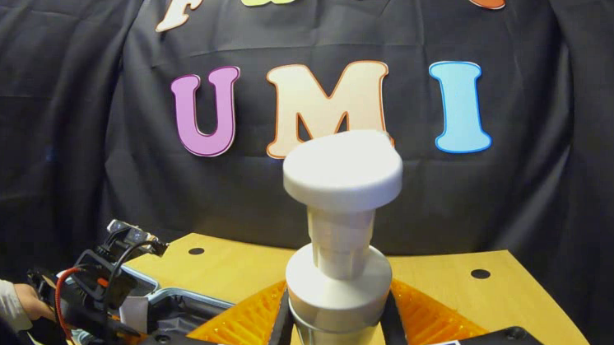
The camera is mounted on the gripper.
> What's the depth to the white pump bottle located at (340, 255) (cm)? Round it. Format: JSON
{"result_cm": 9}
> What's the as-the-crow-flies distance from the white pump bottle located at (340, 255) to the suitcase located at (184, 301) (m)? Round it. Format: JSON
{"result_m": 0.53}
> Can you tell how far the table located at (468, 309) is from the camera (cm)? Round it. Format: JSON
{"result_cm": 43}
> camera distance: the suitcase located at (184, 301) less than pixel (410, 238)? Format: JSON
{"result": true}
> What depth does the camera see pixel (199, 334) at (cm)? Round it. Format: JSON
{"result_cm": 8}
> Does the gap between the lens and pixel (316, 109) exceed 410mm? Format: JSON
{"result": true}
